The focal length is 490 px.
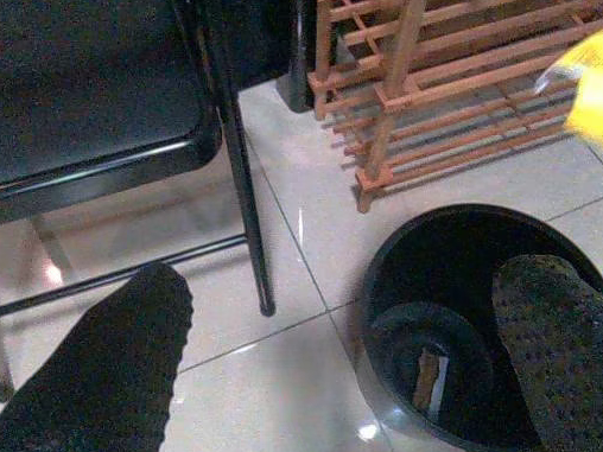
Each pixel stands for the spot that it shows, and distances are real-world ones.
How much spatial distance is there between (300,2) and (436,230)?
0.392 meters

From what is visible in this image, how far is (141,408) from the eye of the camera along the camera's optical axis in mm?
71

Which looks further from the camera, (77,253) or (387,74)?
(77,253)

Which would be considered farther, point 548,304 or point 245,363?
point 245,363

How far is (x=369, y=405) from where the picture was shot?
0.654m

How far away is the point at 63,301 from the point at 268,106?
47.9 centimetres

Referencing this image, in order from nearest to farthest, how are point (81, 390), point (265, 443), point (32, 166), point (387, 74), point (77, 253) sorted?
1. point (81, 390)
2. point (32, 166)
3. point (387, 74)
4. point (265, 443)
5. point (77, 253)

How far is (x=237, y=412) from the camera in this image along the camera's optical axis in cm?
66.2

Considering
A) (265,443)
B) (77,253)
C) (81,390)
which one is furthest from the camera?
(77,253)

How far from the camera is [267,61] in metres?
0.863

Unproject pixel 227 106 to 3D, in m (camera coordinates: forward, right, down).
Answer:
(0.444, -0.068, -0.109)

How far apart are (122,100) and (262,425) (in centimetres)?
46.0

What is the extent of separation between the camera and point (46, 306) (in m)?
0.729

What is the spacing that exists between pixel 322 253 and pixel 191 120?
0.384 meters

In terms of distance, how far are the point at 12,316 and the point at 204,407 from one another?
0.332 meters

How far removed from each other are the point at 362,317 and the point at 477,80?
0.313 meters

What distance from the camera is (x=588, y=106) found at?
0.582 ft

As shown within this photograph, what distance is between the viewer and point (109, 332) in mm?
73

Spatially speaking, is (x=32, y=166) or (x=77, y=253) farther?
(x=77, y=253)

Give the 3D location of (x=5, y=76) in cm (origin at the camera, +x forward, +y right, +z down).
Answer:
(44.5, -27.3, -13.7)

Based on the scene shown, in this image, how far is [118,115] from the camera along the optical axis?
1.404 ft

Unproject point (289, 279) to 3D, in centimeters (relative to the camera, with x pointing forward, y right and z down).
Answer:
(74.6, -2.0, 8.4)

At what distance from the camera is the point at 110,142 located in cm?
41.5
